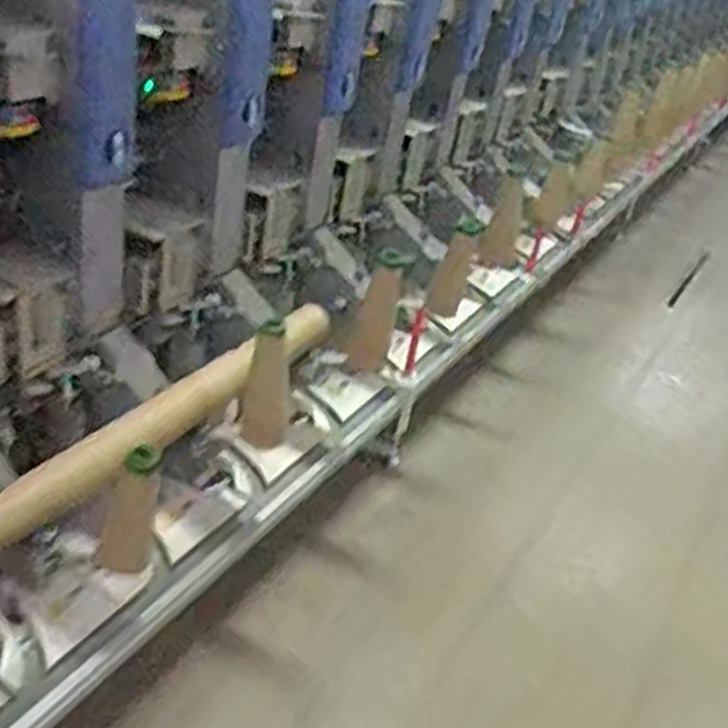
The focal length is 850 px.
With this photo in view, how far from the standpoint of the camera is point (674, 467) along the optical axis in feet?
8.910

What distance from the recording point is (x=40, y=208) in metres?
1.132

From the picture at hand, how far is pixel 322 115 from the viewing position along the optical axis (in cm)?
160.3

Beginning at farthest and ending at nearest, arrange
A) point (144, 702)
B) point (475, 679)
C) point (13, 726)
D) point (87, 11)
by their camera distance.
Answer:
point (475, 679), point (144, 702), point (13, 726), point (87, 11)

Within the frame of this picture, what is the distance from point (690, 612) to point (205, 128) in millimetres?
1509

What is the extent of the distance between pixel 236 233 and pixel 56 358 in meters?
0.454

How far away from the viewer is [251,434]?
1.286 meters

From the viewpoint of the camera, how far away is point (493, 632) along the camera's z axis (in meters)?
1.869

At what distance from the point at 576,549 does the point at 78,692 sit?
134.5 centimetres

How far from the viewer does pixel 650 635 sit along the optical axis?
1943 millimetres

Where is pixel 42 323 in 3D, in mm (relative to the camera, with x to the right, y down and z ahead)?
(-457, -58, 1176)

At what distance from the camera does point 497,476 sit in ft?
7.904

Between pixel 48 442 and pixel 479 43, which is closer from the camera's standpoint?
pixel 48 442

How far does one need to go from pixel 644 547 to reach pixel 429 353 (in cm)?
75.1

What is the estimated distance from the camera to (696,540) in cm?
238.7

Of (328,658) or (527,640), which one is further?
(527,640)

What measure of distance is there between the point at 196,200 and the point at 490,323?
4.474 feet

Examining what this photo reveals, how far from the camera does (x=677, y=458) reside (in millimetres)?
2772

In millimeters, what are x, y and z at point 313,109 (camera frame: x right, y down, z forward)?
(-95, -464, 1573)

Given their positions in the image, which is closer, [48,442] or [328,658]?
[48,442]

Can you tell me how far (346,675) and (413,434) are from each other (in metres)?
0.911

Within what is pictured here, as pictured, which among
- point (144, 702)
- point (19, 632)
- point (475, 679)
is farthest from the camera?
point (475, 679)

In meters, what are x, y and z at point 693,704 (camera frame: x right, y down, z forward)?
(0.656, 0.686, 1.787)
